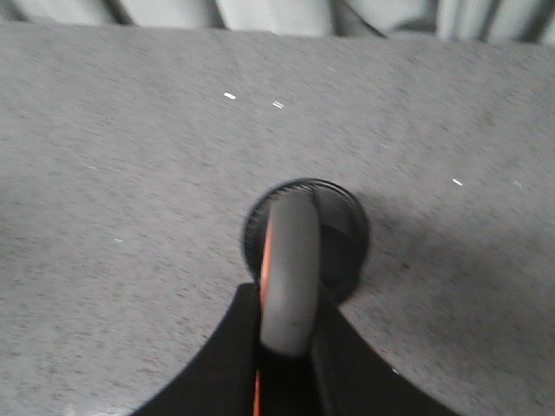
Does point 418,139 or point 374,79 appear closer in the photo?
point 418,139

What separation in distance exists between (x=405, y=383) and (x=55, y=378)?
0.397m

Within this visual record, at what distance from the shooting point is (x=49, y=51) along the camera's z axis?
0.540m

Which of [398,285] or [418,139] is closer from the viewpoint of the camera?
[398,285]

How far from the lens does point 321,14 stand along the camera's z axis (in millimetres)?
477

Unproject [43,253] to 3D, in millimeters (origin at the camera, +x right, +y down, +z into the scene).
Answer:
(-235, 54, 425)

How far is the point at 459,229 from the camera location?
375mm

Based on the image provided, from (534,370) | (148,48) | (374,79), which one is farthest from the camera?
(148,48)

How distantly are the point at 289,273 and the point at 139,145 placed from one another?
417 mm

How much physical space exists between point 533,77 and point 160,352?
1.438 feet

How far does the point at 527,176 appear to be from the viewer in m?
0.385

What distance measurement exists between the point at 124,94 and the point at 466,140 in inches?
14.68

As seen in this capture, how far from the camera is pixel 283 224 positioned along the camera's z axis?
0.290 ft

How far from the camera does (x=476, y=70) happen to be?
1.432 feet

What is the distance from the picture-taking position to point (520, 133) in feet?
1.319

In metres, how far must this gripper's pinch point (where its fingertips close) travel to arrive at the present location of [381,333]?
0.260

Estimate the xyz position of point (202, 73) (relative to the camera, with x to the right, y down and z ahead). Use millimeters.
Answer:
(-90, -144, 489)

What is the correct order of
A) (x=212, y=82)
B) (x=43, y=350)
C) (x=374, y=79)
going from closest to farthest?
(x=43, y=350)
(x=374, y=79)
(x=212, y=82)

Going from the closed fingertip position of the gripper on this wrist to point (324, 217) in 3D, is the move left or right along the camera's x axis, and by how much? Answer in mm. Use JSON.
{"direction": "right", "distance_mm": 36}

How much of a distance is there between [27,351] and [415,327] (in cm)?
34.4

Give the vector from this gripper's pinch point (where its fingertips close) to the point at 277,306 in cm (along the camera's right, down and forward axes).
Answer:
(-0.1, -1.1, -3.6)

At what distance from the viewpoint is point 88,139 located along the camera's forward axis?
474 mm

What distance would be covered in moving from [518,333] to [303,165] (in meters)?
0.230

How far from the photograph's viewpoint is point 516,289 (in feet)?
1.144

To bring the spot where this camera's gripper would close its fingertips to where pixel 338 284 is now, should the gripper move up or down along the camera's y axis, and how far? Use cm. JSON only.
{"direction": "down", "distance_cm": 3.2}

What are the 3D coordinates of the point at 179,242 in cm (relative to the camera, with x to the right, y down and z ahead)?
(-9.8, 4.2, 41.0)

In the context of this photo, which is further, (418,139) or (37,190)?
(37,190)
